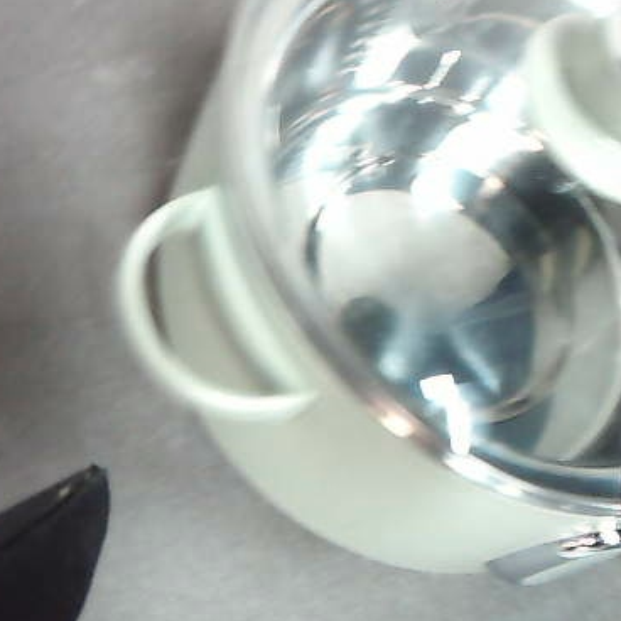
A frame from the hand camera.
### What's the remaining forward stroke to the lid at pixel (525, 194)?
approx. 28 cm

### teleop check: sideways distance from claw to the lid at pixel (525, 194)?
right by 8 cm

